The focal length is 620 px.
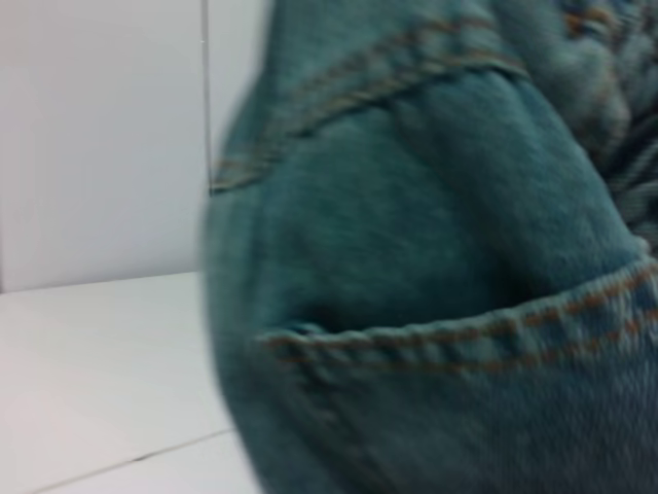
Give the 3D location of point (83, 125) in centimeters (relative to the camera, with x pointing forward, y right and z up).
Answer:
(96.5, -36.4, 19.1)

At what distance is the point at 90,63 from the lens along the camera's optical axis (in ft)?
3.144

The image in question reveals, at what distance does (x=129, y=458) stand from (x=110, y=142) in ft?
2.263

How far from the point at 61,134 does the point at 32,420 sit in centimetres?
58.1

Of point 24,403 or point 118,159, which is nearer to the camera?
point 24,403

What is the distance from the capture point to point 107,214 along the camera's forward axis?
1008 millimetres

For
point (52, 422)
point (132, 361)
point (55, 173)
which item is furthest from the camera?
point (55, 173)

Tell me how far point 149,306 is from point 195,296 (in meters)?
0.082

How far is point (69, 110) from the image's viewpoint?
37.24 inches

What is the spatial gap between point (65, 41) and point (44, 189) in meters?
0.219

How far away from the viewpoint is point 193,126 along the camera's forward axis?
3.597 feet

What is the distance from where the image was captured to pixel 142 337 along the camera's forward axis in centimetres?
70.7

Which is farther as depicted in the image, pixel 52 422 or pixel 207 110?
pixel 207 110

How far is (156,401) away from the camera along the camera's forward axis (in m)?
0.515

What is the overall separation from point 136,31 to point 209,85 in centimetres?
14.7

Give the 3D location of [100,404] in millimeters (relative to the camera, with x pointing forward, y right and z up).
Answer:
(507, -178, -124)

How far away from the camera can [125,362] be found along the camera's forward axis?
61.4cm

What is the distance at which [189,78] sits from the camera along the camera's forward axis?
107.6cm

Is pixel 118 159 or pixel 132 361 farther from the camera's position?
pixel 118 159

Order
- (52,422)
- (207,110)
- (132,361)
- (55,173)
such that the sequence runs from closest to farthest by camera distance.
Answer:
(52,422)
(132,361)
(55,173)
(207,110)

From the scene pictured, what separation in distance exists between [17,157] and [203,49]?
0.360 m

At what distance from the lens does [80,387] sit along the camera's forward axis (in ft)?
1.794

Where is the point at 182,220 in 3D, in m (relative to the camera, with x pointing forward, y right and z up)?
(1.105, -0.246, 0.052)
